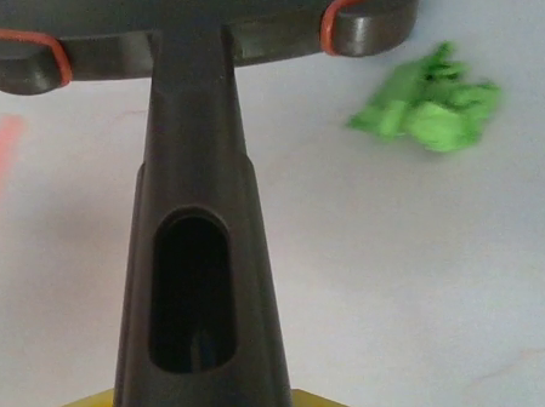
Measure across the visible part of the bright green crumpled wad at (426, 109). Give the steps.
Actual size ≈ 5.7 cm
Edge pixels: (389, 74), (466, 147)
Size in the image = √((466 - 389)² + (147 - 74)²) = 106 px
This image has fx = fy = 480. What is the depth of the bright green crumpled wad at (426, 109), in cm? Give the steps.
Depth = focal length · actual size / size in the image = 480 · 5.7 / 106 = 25.8 cm
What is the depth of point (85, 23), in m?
0.125
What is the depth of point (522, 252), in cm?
22.8
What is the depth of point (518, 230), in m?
0.231
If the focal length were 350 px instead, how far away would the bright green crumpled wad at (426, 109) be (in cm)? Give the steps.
Depth = focal length · actual size / size in the image = 350 · 5.7 / 106 = 18.8 cm
